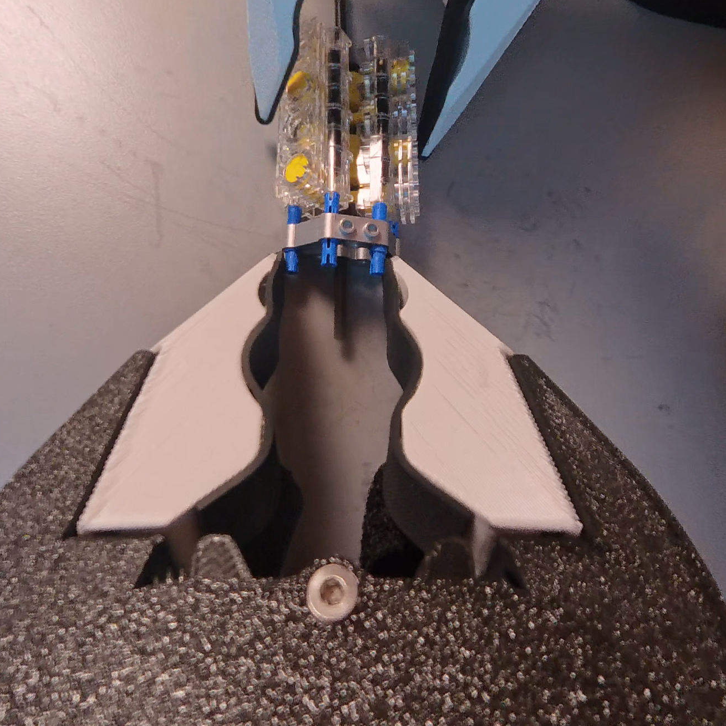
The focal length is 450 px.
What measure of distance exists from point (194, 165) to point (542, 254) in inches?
5.65

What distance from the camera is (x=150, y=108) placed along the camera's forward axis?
0.143 m

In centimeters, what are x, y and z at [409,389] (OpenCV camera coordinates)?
(1.0, 0.5, 10.3)

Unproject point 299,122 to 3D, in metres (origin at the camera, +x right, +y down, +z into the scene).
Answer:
(-0.022, -0.081, 0.139)

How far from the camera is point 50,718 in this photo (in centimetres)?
4.6

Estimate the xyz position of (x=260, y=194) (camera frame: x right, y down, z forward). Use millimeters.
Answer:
(-38, -62, 153)

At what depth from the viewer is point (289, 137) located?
0.138 meters

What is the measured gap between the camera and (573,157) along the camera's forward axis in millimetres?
201

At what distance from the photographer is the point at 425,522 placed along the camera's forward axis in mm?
77

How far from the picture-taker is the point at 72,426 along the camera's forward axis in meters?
0.077

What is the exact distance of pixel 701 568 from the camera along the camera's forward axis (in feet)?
0.214

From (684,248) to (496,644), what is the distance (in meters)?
0.230

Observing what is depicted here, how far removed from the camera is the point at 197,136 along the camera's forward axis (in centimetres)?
14.7

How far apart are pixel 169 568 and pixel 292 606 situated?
0.071 feet

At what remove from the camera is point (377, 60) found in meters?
0.147
